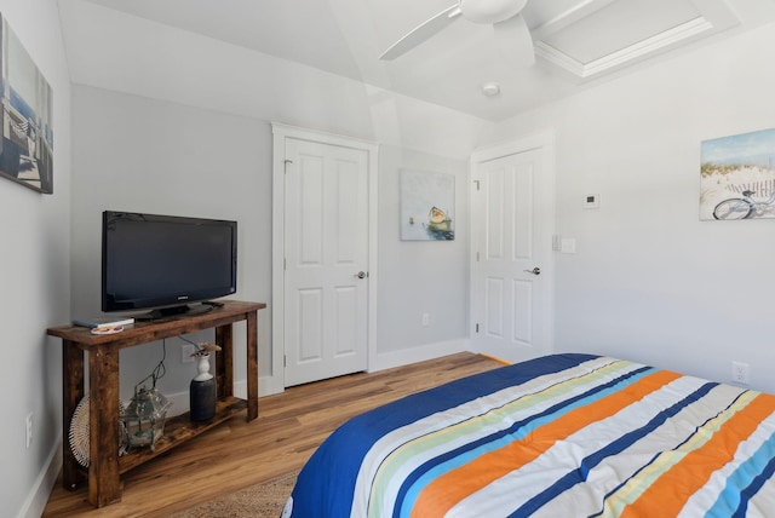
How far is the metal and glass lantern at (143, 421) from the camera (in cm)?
186.7
